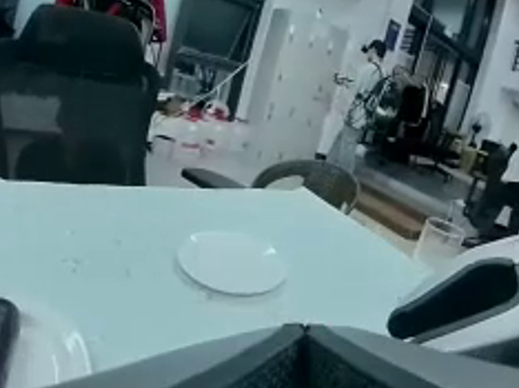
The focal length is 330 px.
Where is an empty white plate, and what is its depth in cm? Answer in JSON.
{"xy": [233, 262], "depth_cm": 45.1}
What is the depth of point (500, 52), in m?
5.185
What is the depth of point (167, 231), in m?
0.489
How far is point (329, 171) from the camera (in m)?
1.660
